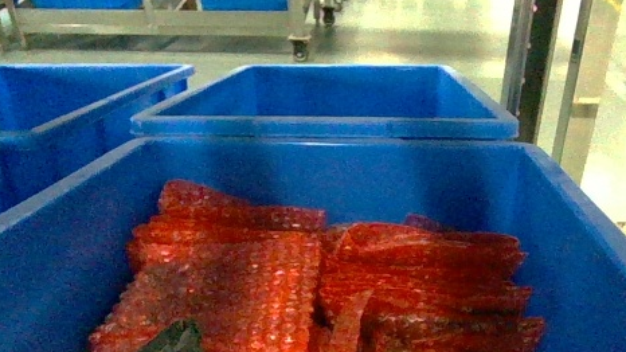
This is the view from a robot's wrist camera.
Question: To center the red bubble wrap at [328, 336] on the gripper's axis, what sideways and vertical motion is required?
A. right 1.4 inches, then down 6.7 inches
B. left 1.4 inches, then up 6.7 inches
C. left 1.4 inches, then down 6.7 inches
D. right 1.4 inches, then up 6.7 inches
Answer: C. left 1.4 inches, then down 6.7 inches

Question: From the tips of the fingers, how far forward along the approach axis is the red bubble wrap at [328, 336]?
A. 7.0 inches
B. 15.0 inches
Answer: A. 7.0 inches

